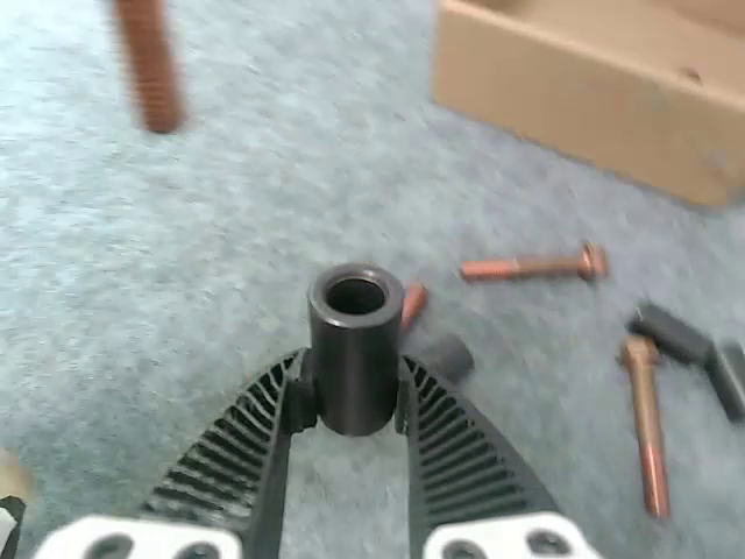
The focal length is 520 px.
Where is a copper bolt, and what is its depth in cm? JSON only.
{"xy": [640, 354], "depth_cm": 24.4}
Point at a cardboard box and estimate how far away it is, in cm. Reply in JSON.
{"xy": [630, 86], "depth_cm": 26.7}
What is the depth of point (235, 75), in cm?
36.3
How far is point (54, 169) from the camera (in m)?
0.32
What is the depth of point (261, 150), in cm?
32.7
